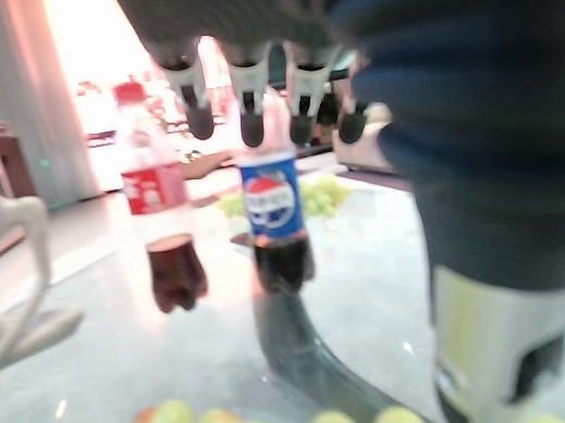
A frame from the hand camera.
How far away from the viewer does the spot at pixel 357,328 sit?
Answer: roughly 299 millimeters
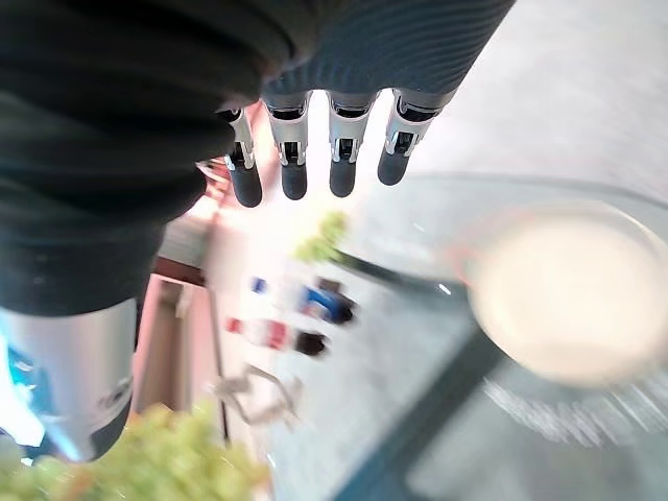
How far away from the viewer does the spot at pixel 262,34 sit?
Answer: roughly 53 millimeters
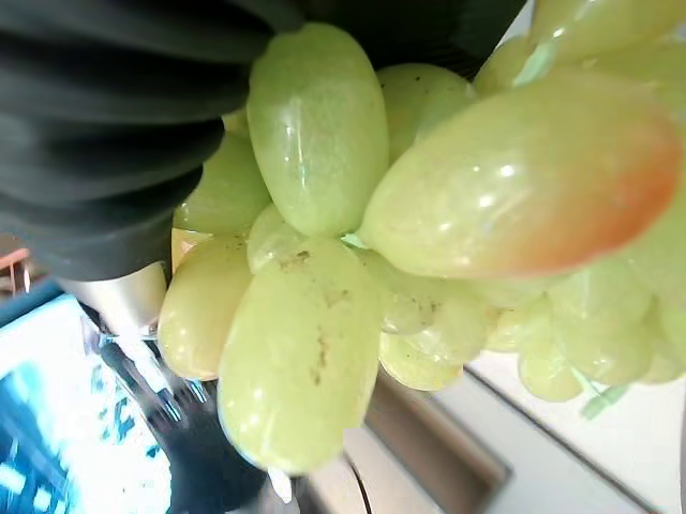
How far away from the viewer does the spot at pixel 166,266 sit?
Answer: roughly 80 millimeters
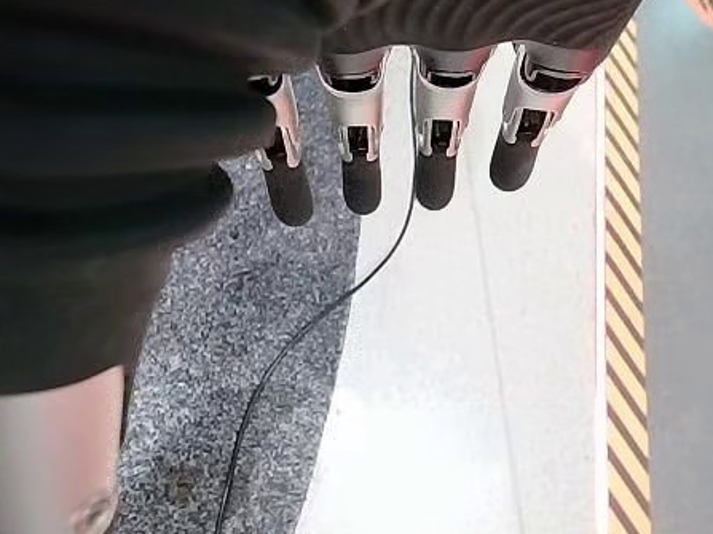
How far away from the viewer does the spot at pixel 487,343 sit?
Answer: roughly 717 millimeters
